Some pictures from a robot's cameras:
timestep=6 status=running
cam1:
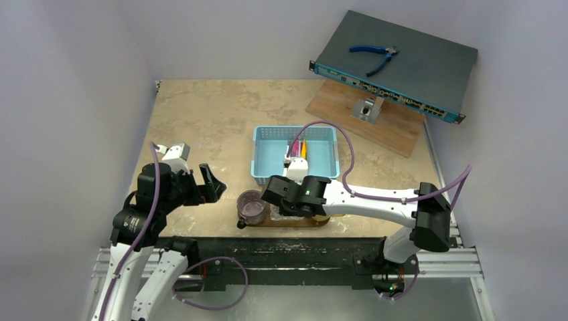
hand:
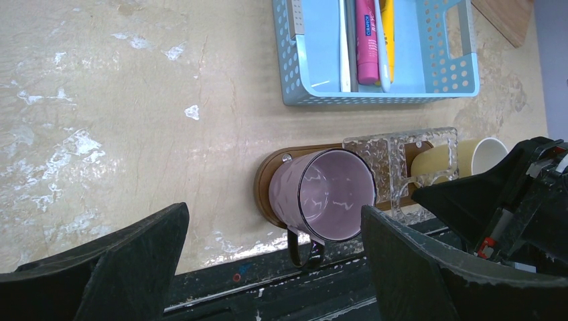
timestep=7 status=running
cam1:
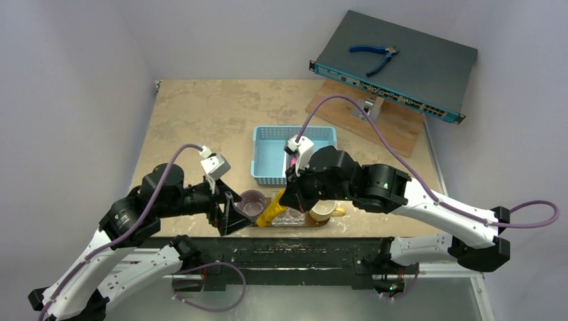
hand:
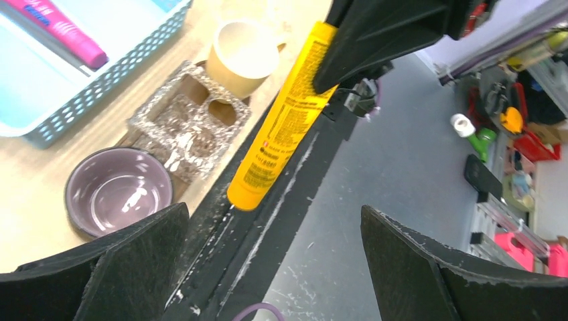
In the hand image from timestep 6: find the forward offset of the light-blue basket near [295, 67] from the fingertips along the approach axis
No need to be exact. roughly 8 inches
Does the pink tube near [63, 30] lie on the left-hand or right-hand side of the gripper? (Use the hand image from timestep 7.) left
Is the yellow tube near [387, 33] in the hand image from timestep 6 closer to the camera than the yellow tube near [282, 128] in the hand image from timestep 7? no
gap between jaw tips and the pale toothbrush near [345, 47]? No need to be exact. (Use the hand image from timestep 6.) roughly 13 inches
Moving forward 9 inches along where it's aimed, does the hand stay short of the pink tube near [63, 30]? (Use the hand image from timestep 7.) yes
